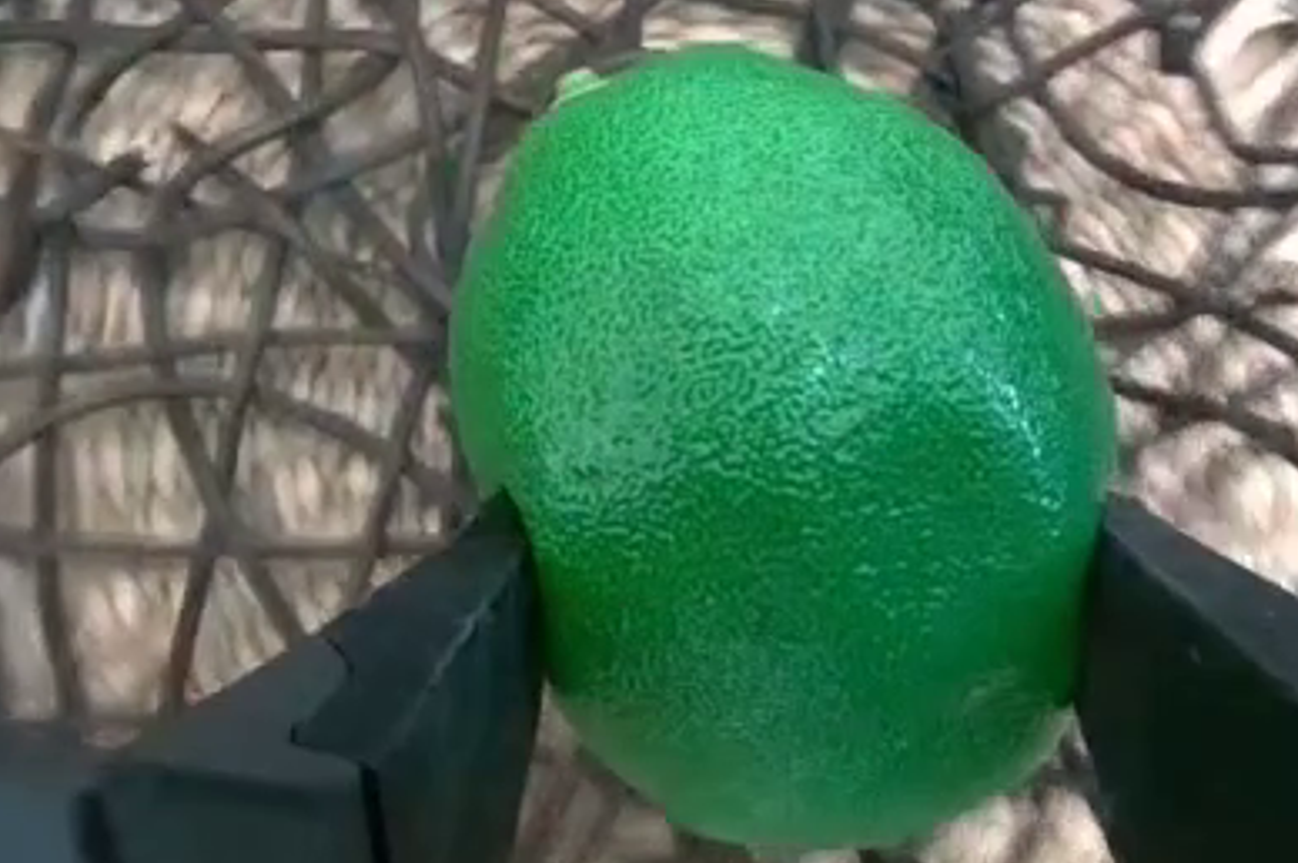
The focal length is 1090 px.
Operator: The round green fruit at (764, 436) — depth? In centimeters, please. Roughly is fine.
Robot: 9 cm
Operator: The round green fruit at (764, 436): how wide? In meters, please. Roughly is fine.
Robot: 0.06 m
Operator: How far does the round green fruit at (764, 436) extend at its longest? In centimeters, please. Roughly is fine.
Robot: 8 cm
